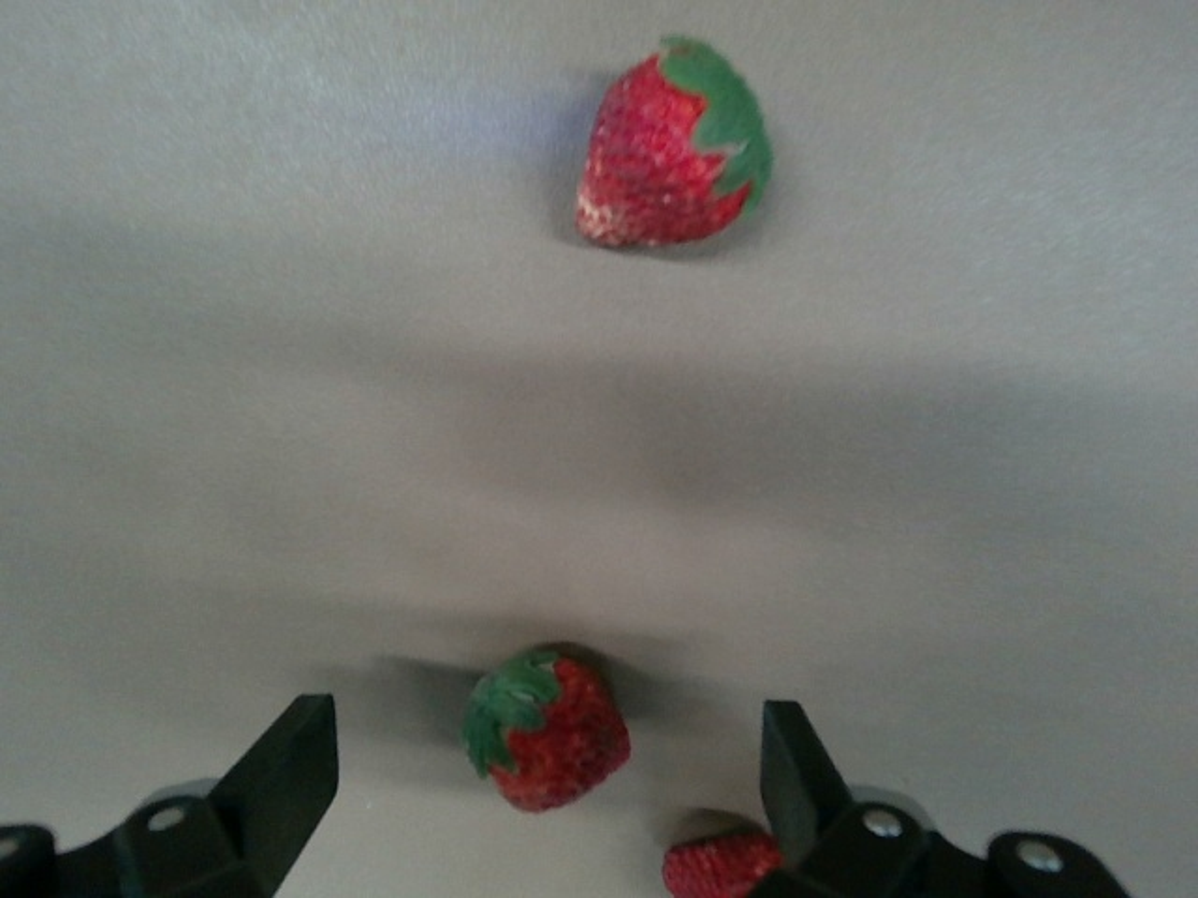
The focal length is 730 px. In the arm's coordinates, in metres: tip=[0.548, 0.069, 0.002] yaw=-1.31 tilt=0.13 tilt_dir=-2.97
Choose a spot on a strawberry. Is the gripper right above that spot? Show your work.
Strawberry: pixel (680, 159)
Going straight down, the gripper lands at: (556, 715)
Error right in the image ≈ 0.024 m
Error up in the image ≈ 0.115 m
Image right, in the arm's axes = (cos(yaw), sin(yaw)) = (cos(-1.31), sin(-1.31)) = (0.258, -0.966)
Image up, in the arm's axes = (-sin(yaw), cos(yaw)) = (0.966, 0.258)
Move = error right × image right + error up × image up = 0.024 × (0.258, -0.966) + 0.115 × (0.966, 0.258) = (0.117, 0.006) m
Goal = tip + move = (0.548, 0.069) + (0.117, 0.006) = (0.665, 0.075) m
Distance to move = √(0.117² + 0.006²) = 0.117 m
Lined up (within 0.02 m)? 0.117 ≥ 0.02, so no
